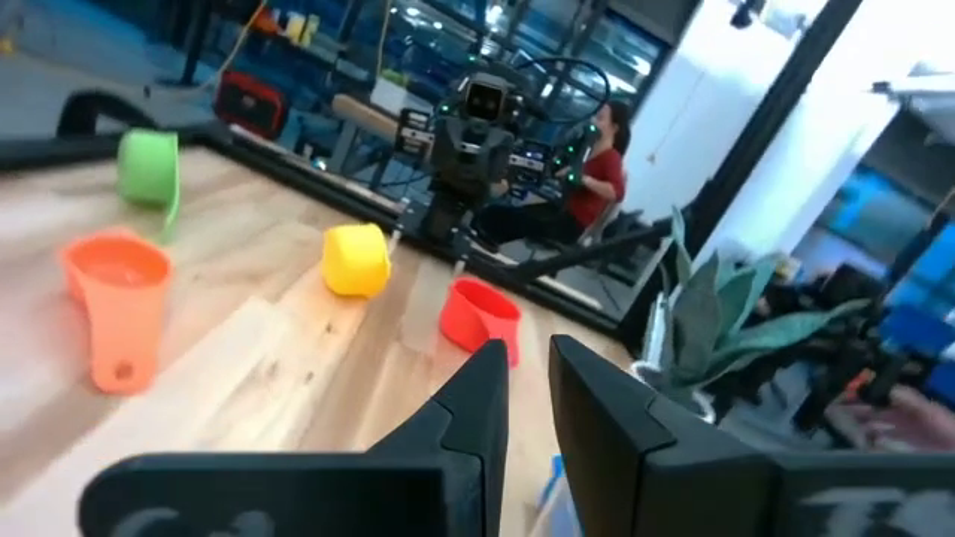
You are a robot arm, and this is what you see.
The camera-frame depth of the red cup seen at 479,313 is 52cm.
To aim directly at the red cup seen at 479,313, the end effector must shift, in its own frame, down.
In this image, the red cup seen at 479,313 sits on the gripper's left.
